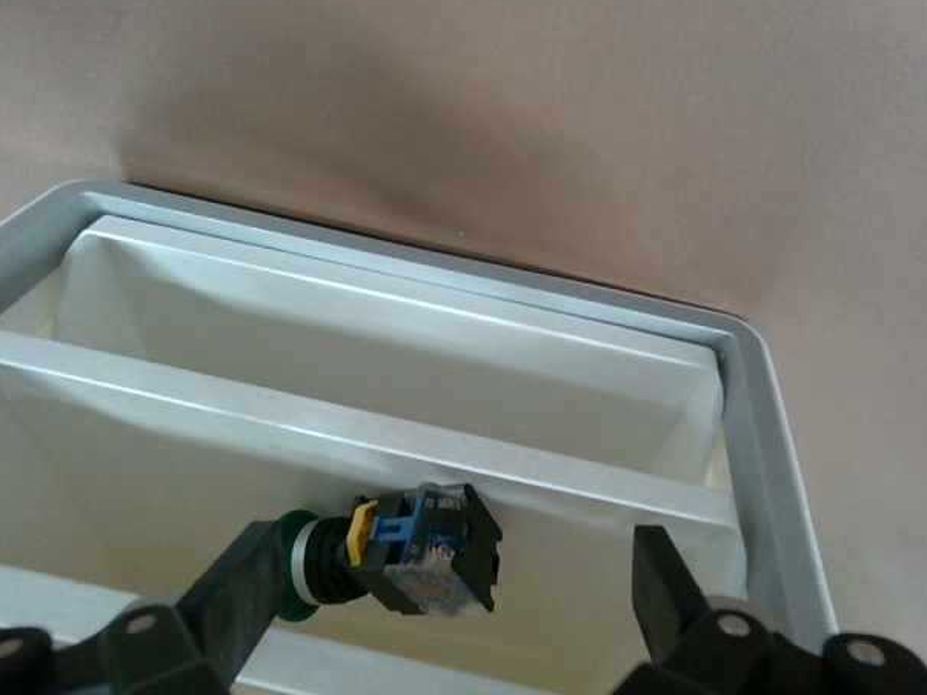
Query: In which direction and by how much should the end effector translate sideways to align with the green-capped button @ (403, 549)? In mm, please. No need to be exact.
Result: 19 left
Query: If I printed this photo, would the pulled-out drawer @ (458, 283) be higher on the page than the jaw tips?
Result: yes
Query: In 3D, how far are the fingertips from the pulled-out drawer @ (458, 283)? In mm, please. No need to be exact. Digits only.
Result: 106
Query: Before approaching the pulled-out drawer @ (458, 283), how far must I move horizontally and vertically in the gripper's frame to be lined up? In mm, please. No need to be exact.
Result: 4 left and 75 up
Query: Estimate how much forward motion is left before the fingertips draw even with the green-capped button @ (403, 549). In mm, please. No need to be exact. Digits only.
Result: 24
